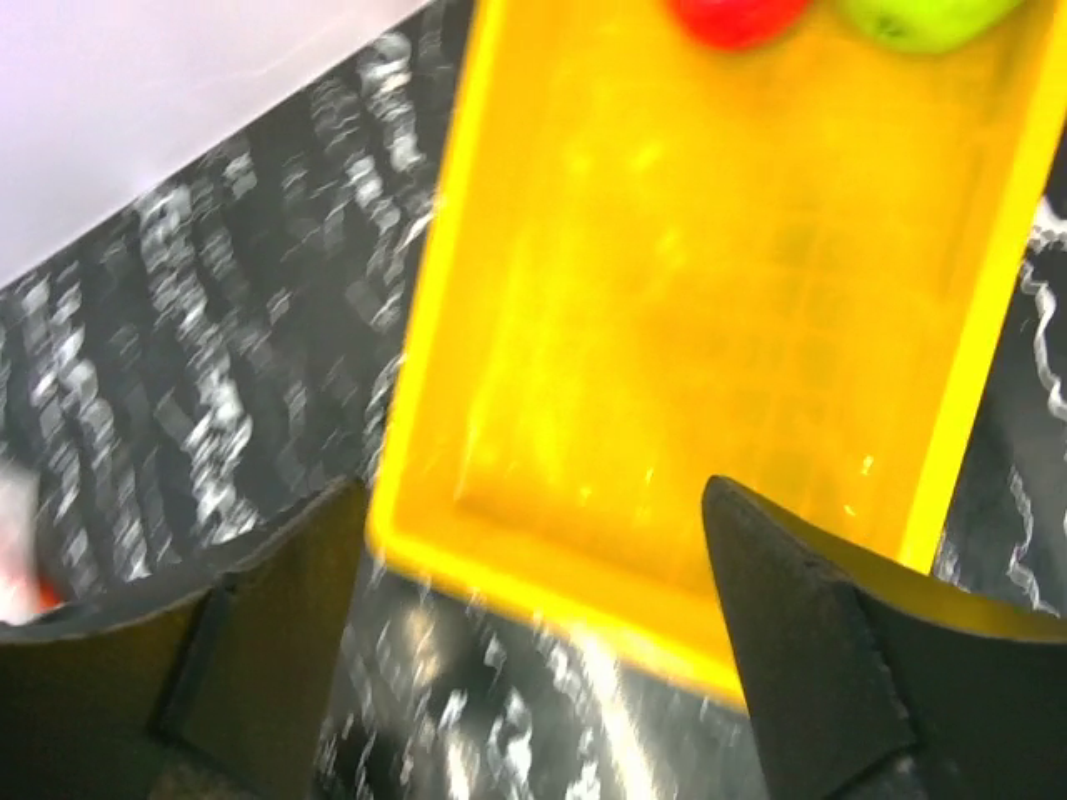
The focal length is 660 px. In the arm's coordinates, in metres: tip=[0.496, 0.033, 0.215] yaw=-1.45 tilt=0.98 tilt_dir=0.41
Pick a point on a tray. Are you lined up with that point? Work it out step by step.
Tray: pixel (736, 265)
Spot straight below the gripper: (691, 461)
Gap right in the picture ≈ 0.026 m
Gap up in the picture ≈ 0.098 m
Picture right, in the arm's axes = (cos(yaw), sin(yaw)) = (cos(-1.45), sin(-1.45)) = (0.121, -0.993)
Picture up, in the arm's axes = (-sin(yaw), cos(yaw)) = (0.993, 0.121)
Move = gap right × picture right + gap up × picture up = 0.026 × (0.121, -0.993) + 0.098 × (0.993, 0.121) = (0.100, -0.014) m
Target = tip + move = (0.496, 0.033) + (0.100, -0.014) = (0.596, 0.019) m
Length of the move = √(0.100² + (-0.014)²) = 0.101 m
Lined up (within 0.02 m)? 0.101 ≥ 0.02, so no
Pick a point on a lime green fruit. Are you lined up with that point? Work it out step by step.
Lime green fruit: pixel (917, 25)
Spot straight below the gripper: (691, 461)
Gap right in the picture ≈ 0.104 m
Gap up in the picture ≈ 0.178 m
Picture right, in the arm's axes = (cos(yaw), sin(yaw)) = (cos(-1.45), sin(-1.45)) = (0.121, -0.993)
Picture up, in the arm's axes = (-sin(yaw), cos(yaw)) = (0.993, 0.121)
Move = gap right × picture right + gap up × picture up = 0.104 × (0.121, -0.993) + 0.178 × (0.993, 0.121) = (0.189, -0.082) m
Target = tip + move = (0.496, 0.033) + (0.189, -0.082) = (0.685, -0.049) m
Length of the move = √(0.189² + (-0.082)²) = 0.206 m
Lined up (within 0.02 m)? 0.206 ≥ 0.02, so no
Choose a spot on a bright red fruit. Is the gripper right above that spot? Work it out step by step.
Bright red fruit: pixel (724, 24)
Spot straight below the gripper: (691, 461)
Gap right in the picture ≈ 0.028 m
Gap up in the picture ≈ 0.200 m
Picture right, in the arm's axes = (cos(yaw), sin(yaw)) = (cos(-1.45), sin(-1.45)) = (0.121, -0.993)
Picture up, in the arm's axes = (-sin(yaw), cos(yaw)) = (0.993, 0.121)
Move = gap right × picture right + gap up × picture up = 0.028 × (0.121, -0.993) + 0.200 × (0.993, 0.121) = (0.202, -0.004) m
Target = tip + move = (0.496, 0.033) + (0.202, -0.004) = (0.698, 0.029) m
Length of the move = √(0.202² + (-0.004)²) = 0.202 m
Lined up (within 0.02 m)? 0.202 ≥ 0.02, so no
